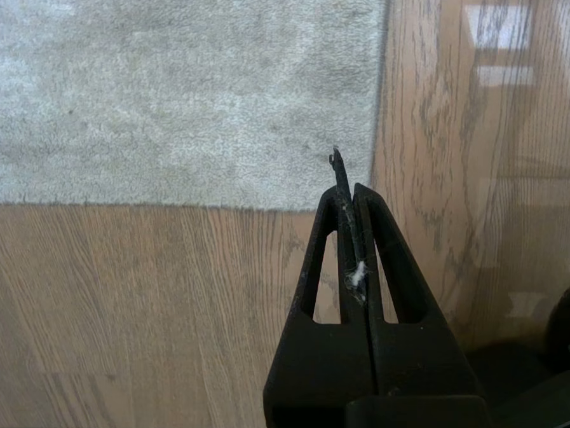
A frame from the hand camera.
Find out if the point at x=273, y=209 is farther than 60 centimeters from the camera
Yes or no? No
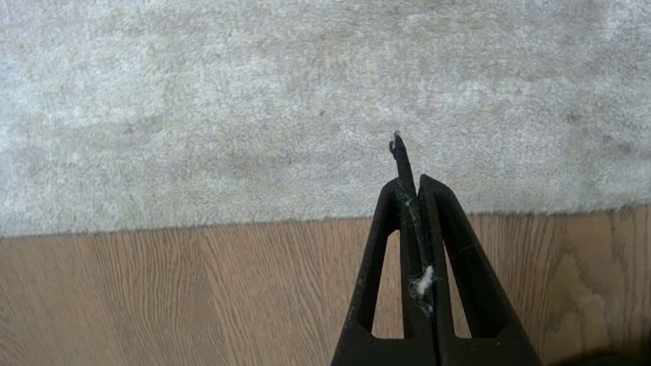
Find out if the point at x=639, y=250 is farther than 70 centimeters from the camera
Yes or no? No
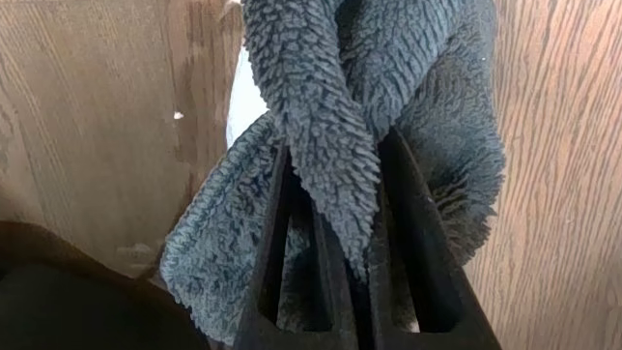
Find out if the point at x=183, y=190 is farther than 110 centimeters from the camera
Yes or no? No
